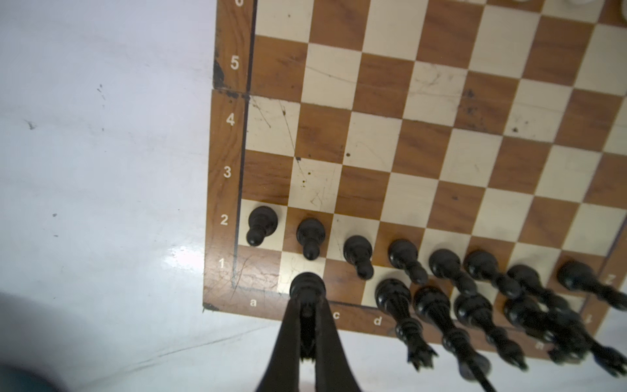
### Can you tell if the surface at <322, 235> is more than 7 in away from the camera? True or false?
false

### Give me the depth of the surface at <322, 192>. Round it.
Looks like 5 in.

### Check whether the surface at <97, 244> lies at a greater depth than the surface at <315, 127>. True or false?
true

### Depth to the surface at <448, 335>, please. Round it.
That's 4 in.

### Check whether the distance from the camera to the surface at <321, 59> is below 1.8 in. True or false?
false

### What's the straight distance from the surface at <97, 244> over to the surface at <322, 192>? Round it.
Best guess: 6 in.

